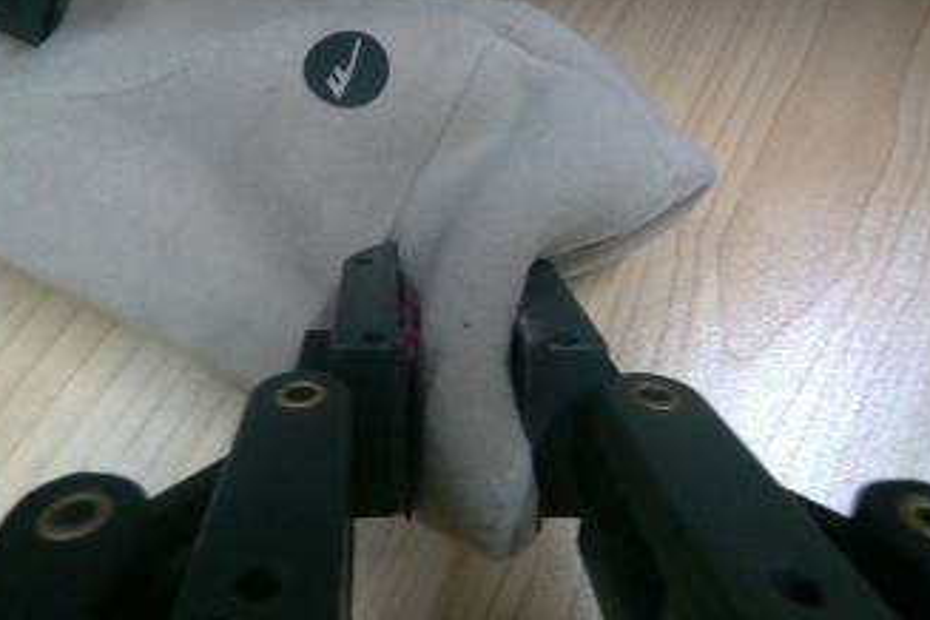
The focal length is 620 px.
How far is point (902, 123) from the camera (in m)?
0.128
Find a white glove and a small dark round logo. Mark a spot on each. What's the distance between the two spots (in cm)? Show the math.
White glove: pixel (135, 155), depth ≈ 13.1 cm
Small dark round logo: pixel (348, 58), depth ≈ 12.7 cm
Difference in the image plane ≈ 4.9 cm
Depth difference = 13.1 - 12.7 = 0.4 cm
Total distance = √(difference in the image plane² + depth difference²) = √(4.9² + 0.4²) = 4.9 cm
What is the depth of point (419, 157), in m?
0.119
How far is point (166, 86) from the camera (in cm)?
13.5
